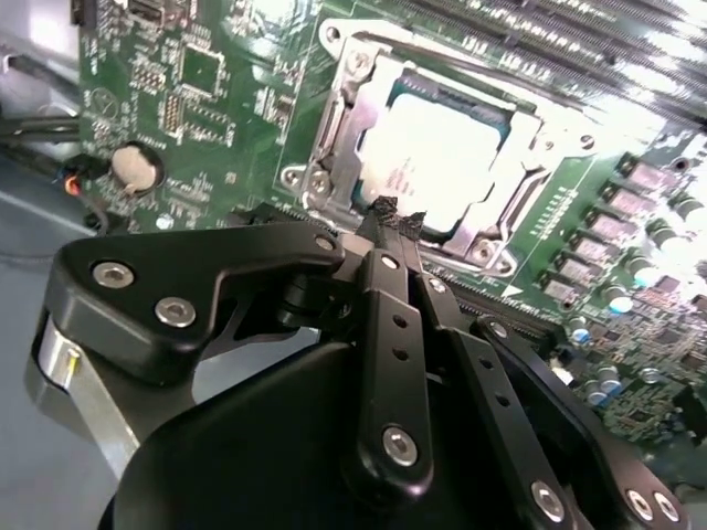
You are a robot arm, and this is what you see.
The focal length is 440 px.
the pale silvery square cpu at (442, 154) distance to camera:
15 centimetres
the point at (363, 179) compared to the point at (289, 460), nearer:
the point at (289, 460)
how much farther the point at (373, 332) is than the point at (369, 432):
2 centimetres
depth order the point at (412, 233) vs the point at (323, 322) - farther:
the point at (412, 233)
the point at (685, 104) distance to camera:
14 centimetres
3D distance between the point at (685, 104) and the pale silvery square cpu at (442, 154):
8 centimetres
